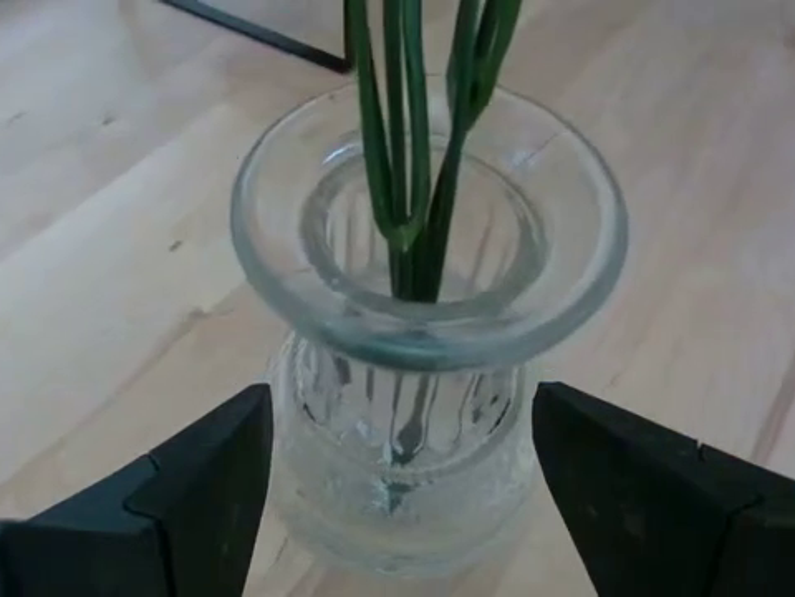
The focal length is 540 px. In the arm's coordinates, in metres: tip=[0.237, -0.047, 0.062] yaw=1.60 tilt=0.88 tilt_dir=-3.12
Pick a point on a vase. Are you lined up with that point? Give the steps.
Vase: at (399, 450)
Going straight down, the gripper lands at: (377, 483)
Offset right in the image ≈ 0.007 m
Offset up in the image ≈ 0.011 m
Image right, in the arm's axes = (cos(yaw), sin(yaw)) = (cos(1.60), sin(1.60)) = (-0.029, 1.000)
Image up, in the arm's axes = (-sin(yaw), cos(yaw)) = (-1.000, -0.029)
Move = offset right × image right + offset up × image up = 0.007 × (-0.029, 1.000) + 0.011 × (-1.000, -0.029) = (-0.011, 0.007) m
New position = tip + move = (0.237, -0.047) + (-0.011, 0.007) = (0.226, -0.040) m
Length of the move = √((-0.011)² + 0.007²) = 0.013 m
Lined up (within 0.02 m)? 0.013 < 0.02, so yes
